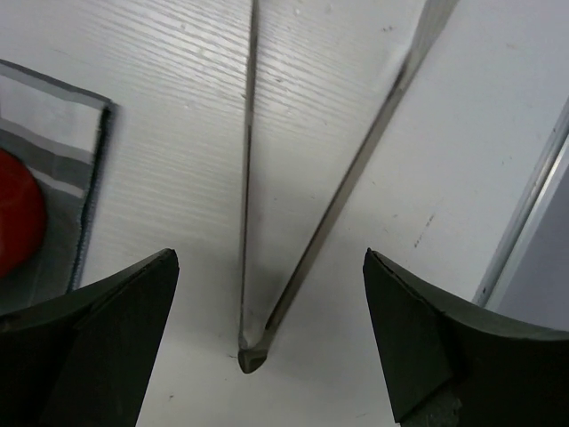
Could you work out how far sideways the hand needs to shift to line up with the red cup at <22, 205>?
Left: 0.137 m.
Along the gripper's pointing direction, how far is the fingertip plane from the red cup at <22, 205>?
0.042 m.
